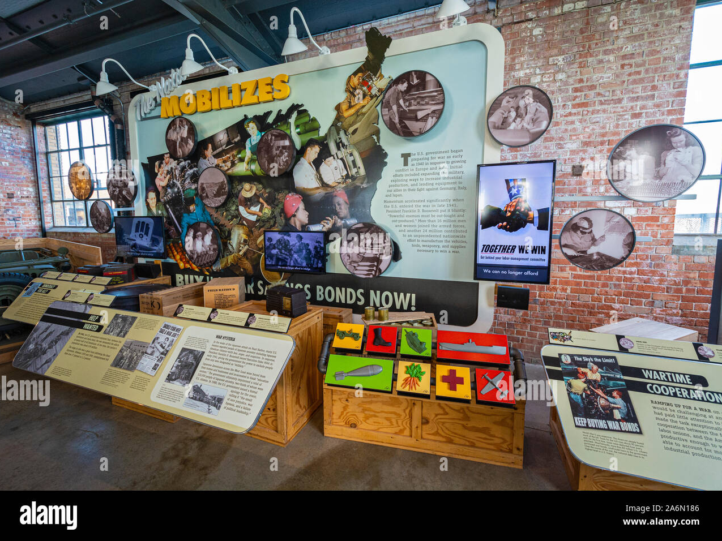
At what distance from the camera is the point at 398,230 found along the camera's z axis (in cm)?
318

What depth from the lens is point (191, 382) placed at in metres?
1.91

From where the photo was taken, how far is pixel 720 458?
56.6 inches

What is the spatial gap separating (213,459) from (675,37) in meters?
5.30

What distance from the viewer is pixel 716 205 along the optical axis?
10.9 feet

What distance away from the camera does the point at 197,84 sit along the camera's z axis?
12.7ft

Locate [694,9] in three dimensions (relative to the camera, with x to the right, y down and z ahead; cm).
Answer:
(307, -240, 294)

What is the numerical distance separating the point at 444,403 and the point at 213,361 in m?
1.48

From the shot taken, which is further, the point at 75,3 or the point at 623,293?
the point at 75,3

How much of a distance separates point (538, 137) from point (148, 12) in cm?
503

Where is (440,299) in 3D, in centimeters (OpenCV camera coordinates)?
(78, 28, 311)

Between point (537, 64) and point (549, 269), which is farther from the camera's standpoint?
point (537, 64)

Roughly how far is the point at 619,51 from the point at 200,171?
15.7 ft

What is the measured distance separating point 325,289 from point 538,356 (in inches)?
102

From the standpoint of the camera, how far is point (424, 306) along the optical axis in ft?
10.4

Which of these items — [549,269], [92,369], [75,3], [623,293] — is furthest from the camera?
[75,3]

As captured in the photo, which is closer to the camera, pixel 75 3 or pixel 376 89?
pixel 376 89

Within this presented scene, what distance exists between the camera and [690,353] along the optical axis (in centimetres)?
170

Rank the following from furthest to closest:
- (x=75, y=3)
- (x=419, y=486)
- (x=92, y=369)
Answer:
(x=75, y=3), (x=92, y=369), (x=419, y=486)

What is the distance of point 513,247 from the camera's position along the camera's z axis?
109 inches

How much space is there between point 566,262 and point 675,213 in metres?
1.02

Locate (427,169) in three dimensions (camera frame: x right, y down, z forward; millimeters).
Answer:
(633, -956, 3010)

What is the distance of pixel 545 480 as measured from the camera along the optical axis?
1.90 metres
